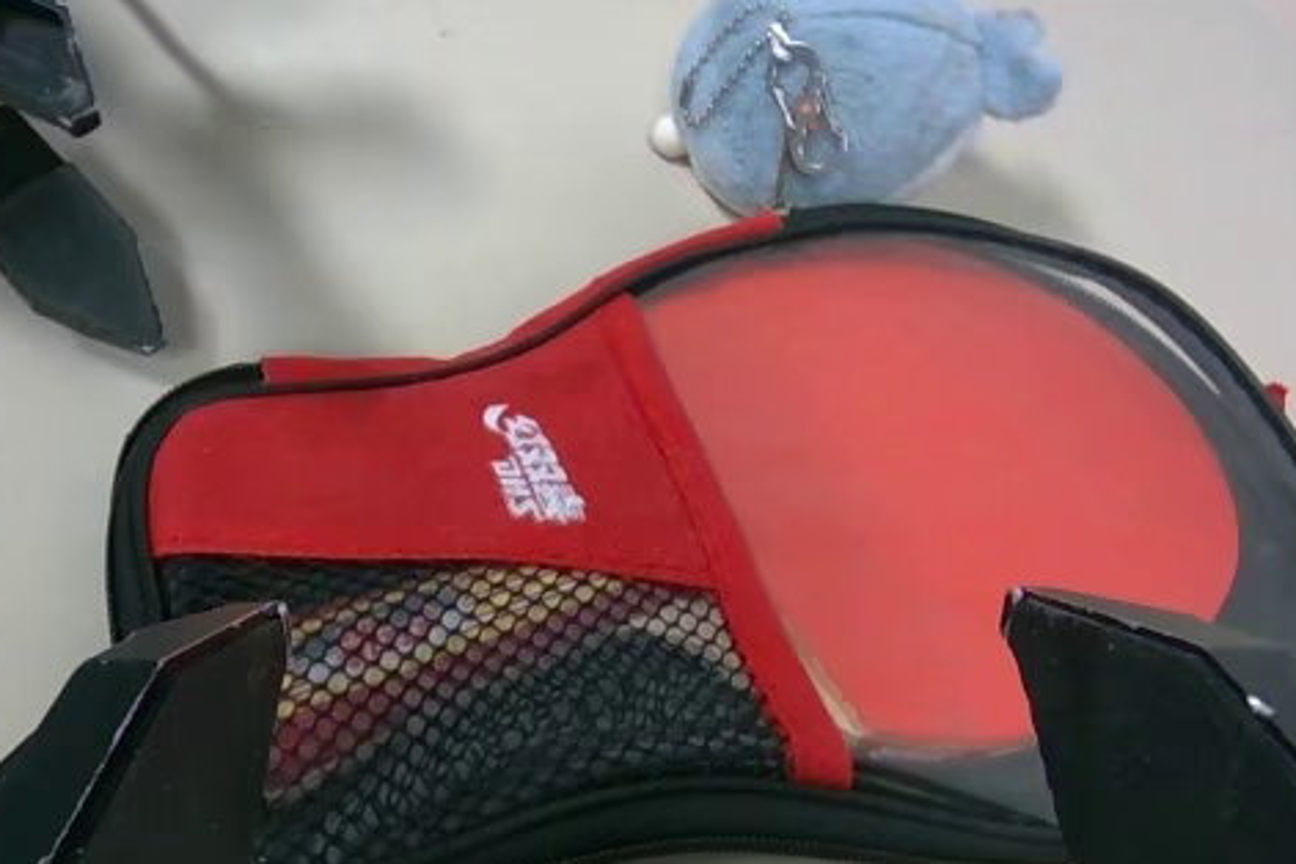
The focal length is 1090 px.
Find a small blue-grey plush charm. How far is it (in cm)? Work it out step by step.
Pixel: (837, 78)
Edges: (673, 97), (1051, 60)
Size in pixels = √((1051 - 673)² + (97 - 60)²) = 380 px
Real size ≈ 8.7 cm
Distance from the camera = focal length × real size / size in pixels = 1090 × 8.7 / 380 = 25.0 cm
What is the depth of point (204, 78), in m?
0.305
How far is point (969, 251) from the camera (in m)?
0.272
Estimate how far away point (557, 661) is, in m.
0.172
